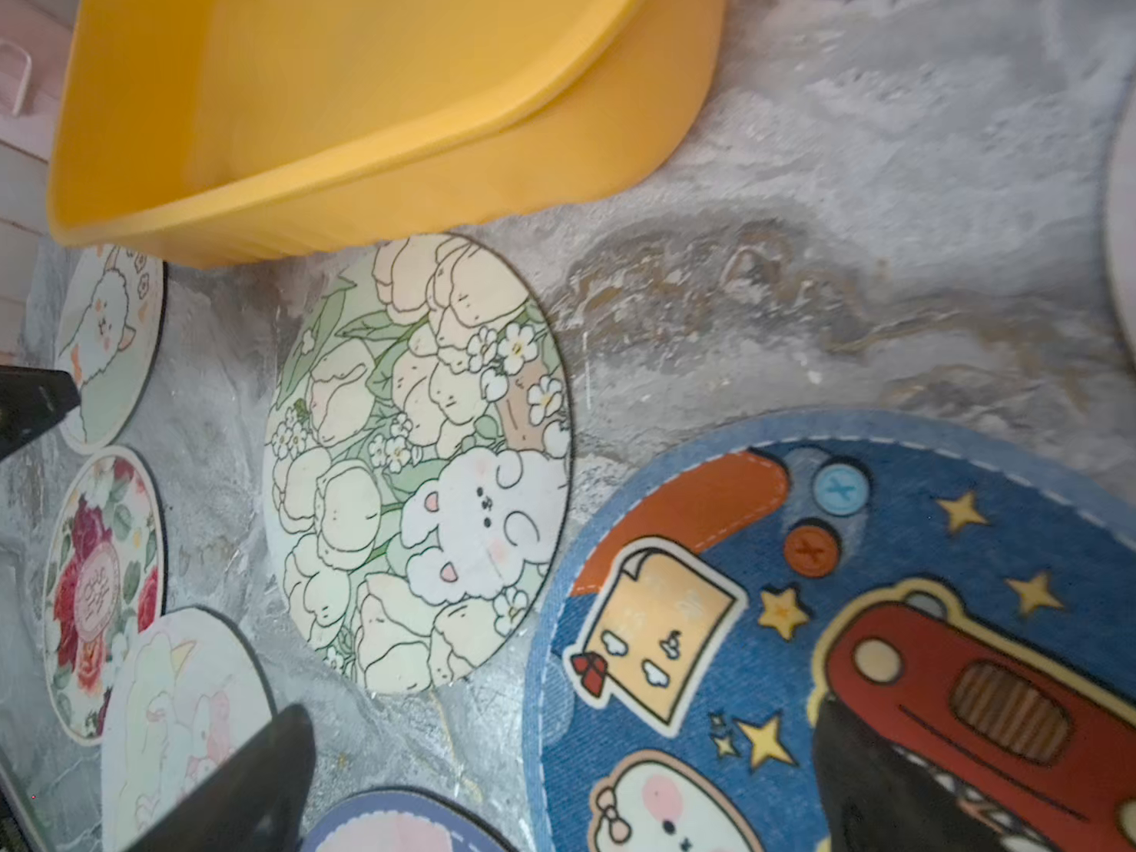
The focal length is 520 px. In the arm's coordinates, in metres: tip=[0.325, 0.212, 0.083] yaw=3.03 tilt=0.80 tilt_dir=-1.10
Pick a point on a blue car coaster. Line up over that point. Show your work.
Blue car coaster: pixel (977, 662)
Where the gripper would land: (687, 661)
Error right in the picture ~ 0.071 m
Error up in the picture ~ 0.007 m
Picture right, in the arm's axes = (cos(yaw), sin(yaw)) = (cos(3.03), sin(3.03)) = (-0.994, 0.111)
Picture up, in the arm's axes = (-sin(yaw), cos(yaw)) = (-0.111, -0.994)
Move = error right * picture right + error up * picture up = 0.071 * (-0.994, 0.111) + 0.007 * (-0.111, -0.994) = (-0.071, 0.001) m
Goal = tip + move = (0.325, 0.212) + (-0.071, 0.001) = (0.254, 0.213) m
Distance to move = sqrt((-0.071)**2 + 0.001**2) = 0.071 m
Already lined up (within 0.02 m)? 0.071 >= 0.02, so no
